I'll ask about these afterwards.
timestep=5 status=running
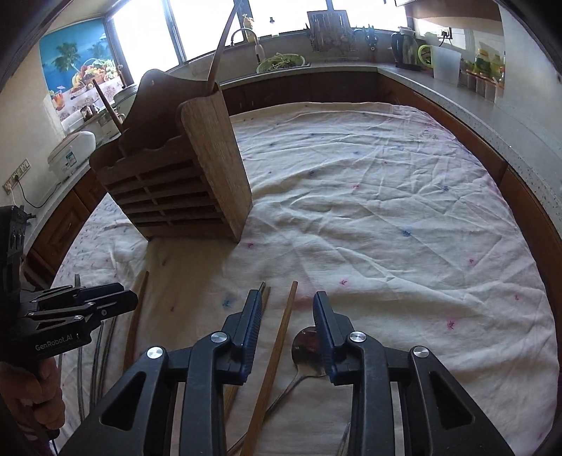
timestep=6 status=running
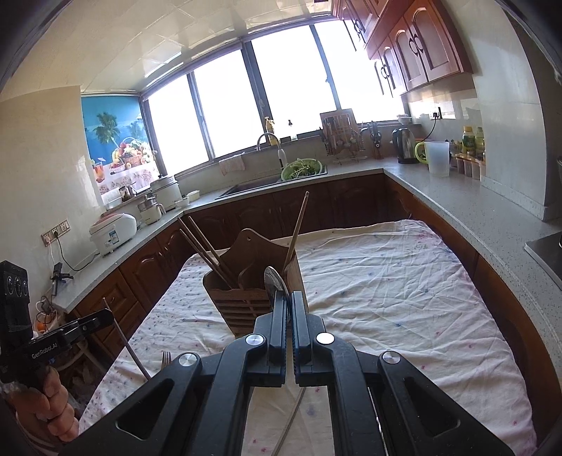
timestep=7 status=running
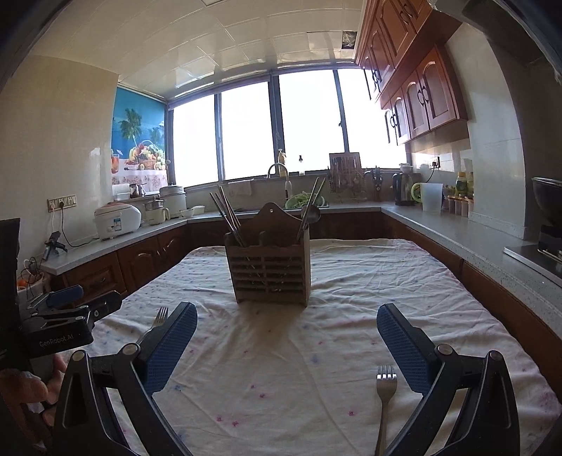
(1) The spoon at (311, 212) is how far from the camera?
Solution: 36.9 cm.
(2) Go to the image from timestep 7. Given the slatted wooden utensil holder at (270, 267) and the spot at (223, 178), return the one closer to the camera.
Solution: The slatted wooden utensil holder at (270, 267).
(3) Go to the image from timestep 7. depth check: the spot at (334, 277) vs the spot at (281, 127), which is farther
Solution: The spot at (281, 127).
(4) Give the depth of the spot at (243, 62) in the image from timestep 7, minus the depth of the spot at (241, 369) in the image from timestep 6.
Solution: 155.7 cm.
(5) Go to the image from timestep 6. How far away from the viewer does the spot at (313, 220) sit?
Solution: 137.2 cm.
